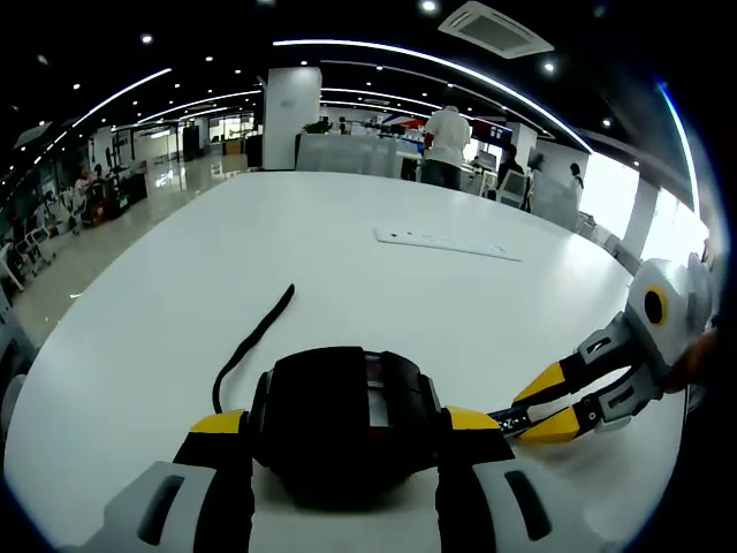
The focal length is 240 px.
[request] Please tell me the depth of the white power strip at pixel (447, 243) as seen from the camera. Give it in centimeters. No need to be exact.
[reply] 40
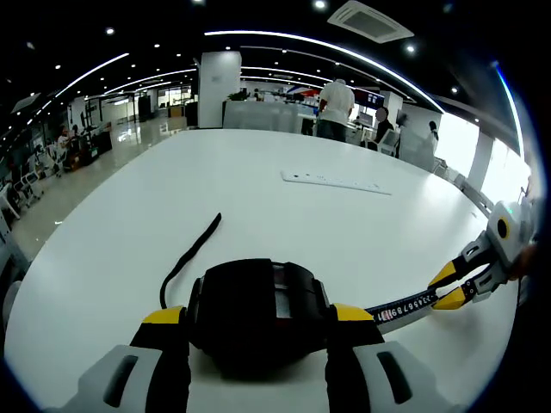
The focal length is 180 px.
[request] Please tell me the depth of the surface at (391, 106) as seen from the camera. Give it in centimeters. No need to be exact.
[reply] 411
